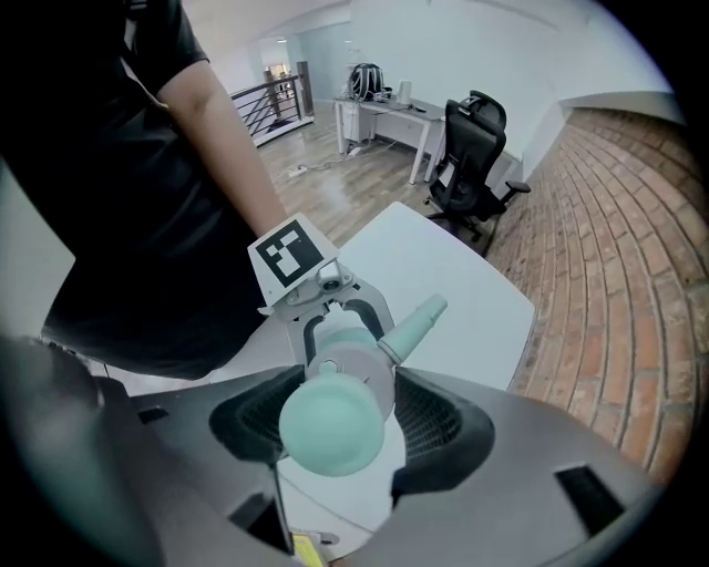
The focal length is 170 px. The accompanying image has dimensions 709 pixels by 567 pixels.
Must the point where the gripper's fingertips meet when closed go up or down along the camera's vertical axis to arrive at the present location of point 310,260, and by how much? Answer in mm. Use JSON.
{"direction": "up", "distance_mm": 80}

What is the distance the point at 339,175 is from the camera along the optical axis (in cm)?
179.2

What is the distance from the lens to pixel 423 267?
1.423 ft

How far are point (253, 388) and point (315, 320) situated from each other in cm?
12.4

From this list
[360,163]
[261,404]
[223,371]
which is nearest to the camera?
[261,404]

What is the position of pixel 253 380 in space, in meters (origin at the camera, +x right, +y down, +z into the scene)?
(-0.053, 0.050, 0.077)

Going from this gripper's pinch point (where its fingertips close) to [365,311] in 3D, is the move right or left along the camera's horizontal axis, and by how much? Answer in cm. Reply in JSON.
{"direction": "right", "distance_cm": 2.6}

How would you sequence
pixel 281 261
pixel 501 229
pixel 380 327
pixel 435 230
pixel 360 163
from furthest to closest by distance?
pixel 360 163
pixel 501 229
pixel 435 230
pixel 380 327
pixel 281 261

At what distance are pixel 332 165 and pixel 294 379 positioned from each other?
96.27 inches

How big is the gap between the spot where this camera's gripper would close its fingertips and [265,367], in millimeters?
329

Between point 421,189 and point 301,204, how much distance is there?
4.415ft

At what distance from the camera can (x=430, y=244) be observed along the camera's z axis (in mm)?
461

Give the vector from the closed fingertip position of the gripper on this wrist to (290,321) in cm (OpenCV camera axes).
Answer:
(-5.9, -1.6, 7.4)

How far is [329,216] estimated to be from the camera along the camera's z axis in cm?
154.4

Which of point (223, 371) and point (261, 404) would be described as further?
point (223, 371)

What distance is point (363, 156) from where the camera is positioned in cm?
195.2

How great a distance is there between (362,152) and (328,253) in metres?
2.656

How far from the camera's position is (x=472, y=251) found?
17.67 inches

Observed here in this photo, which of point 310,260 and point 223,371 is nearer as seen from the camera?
point 310,260

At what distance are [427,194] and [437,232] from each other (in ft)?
5.146

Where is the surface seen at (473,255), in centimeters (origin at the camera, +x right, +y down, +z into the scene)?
(38.3, -10.3, 44.5)

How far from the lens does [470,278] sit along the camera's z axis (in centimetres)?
41.6

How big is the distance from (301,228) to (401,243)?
37.2 cm

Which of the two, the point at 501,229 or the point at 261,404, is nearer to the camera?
the point at 261,404

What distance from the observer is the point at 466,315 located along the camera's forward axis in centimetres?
38.0

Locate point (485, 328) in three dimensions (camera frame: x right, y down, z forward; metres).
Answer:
(0.358, 0.105, 0.363)

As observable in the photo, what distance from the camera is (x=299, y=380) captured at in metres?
0.103
